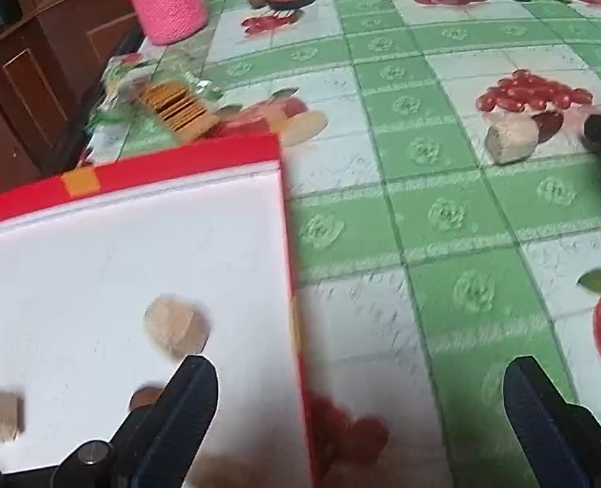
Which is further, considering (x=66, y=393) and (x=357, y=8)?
(x=357, y=8)

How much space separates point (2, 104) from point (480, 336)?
1.478 metres

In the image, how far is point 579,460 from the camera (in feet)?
0.210

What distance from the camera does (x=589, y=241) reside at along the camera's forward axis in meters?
0.193

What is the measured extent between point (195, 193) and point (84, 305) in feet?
0.308

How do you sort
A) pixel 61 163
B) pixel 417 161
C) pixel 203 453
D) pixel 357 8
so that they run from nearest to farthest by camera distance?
1. pixel 203 453
2. pixel 417 161
3. pixel 61 163
4. pixel 357 8

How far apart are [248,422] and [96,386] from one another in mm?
81

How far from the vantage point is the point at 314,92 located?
0.324 m

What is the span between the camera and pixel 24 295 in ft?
0.783

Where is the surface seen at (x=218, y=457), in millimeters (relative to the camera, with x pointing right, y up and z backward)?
(-36, -87, -166)

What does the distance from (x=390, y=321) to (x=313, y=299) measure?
39mm

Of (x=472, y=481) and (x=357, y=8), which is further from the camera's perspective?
(x=357, y=8)

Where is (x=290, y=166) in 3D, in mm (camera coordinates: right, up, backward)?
(-7, 48, -274)

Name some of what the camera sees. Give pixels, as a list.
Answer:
- brown round fruit (146,396)

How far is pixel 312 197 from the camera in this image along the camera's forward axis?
25.4 cm

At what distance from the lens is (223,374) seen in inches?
7.47

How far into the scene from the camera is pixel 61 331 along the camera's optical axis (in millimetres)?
218

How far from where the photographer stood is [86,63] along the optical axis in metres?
1.237
